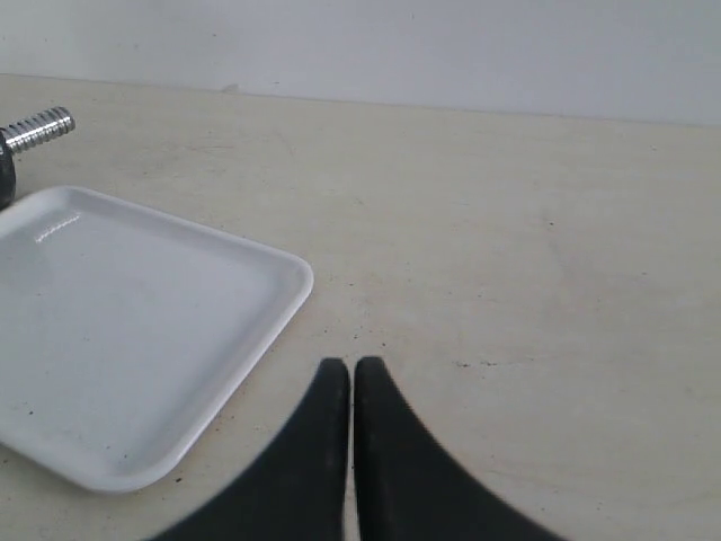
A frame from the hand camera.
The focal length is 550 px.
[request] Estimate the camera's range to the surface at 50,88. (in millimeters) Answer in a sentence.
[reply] The distance from the camera to the surface at 50,88 is 665 mm.
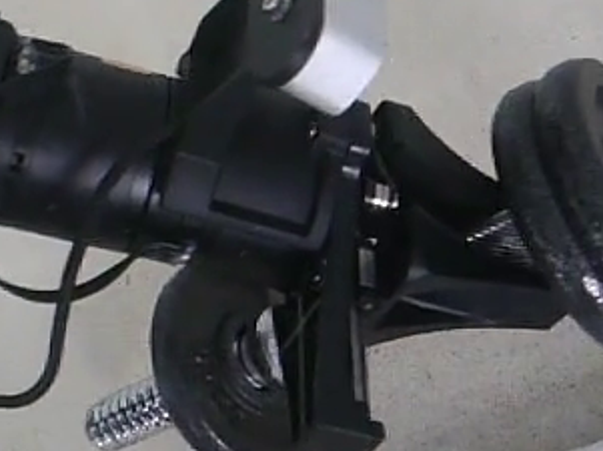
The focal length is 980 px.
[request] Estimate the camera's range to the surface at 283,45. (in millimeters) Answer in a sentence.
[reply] The distance from the camera to the surface at 283,45 is 225 mm.
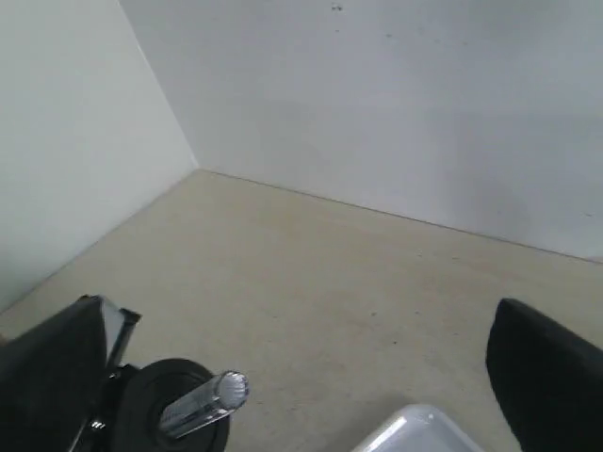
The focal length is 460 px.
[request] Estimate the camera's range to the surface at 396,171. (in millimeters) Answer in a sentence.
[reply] The distance from the camera to the surface at 396,171 is 674 mm.
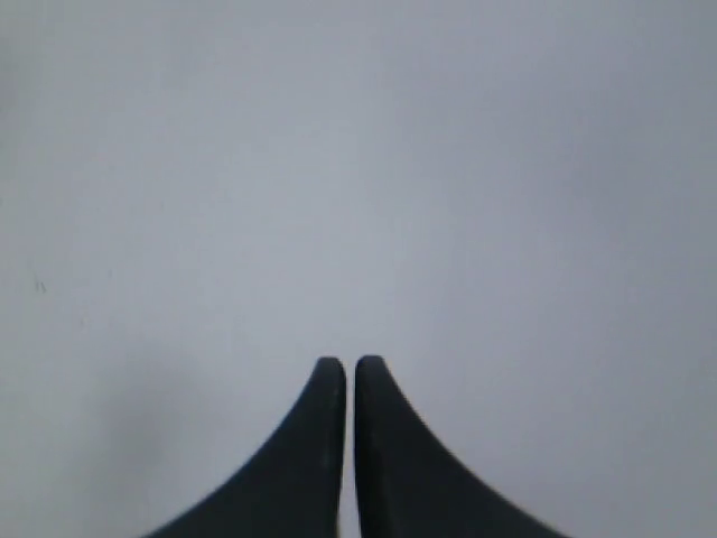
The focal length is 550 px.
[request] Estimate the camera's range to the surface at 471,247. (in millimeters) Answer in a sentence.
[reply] The distance from the camera to the surface at 471,247 is 673 mm.
